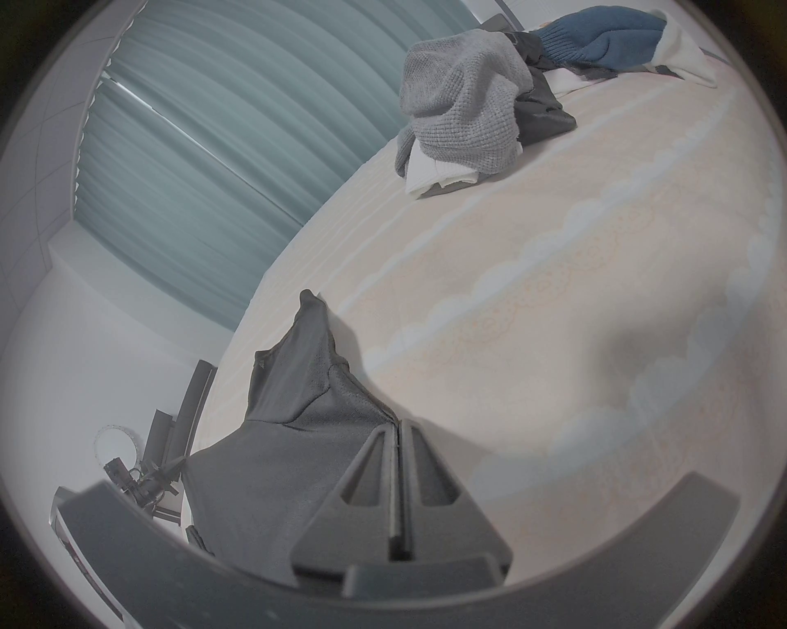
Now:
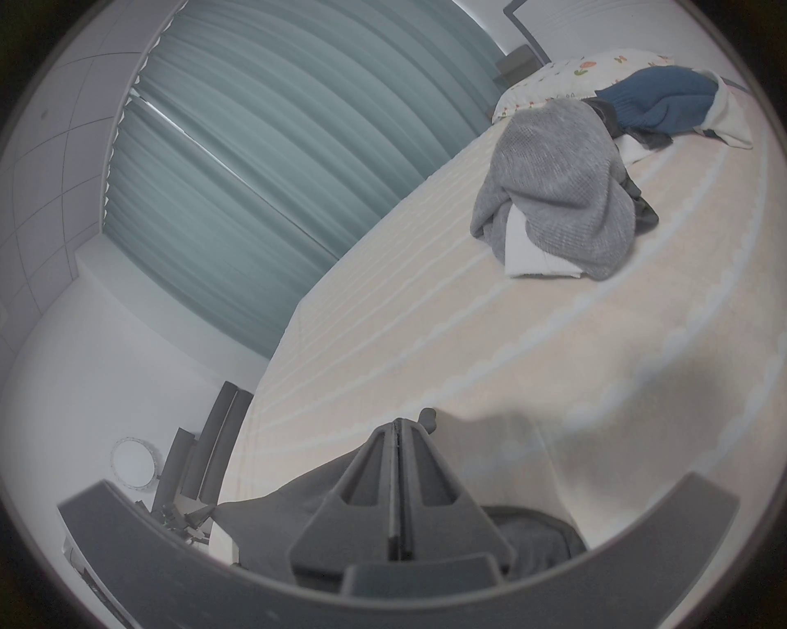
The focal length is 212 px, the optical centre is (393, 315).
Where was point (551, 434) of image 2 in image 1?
[413, 335]
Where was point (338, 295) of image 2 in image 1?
[292, 256]
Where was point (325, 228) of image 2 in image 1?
[291, 197]
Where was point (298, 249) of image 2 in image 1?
[264, 219]
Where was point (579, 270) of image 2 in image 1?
[470, 171]
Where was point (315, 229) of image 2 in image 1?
[281, 198]
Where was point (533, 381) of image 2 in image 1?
[407, 283]
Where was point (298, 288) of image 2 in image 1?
[266, 260]
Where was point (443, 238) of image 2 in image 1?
[379, 185]
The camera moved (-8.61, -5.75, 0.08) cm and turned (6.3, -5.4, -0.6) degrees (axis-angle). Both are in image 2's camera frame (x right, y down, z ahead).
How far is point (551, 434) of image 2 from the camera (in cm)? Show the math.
Same point in image 1: (413, 335)
Lens distortion: too large to triangulate
Estimated depth ≈ 11.2 cm
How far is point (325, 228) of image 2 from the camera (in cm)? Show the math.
Same point in image 1: (291, 197)
Lens distortion: too large to triangulate
Estimated depth ≈ 132.5 cm
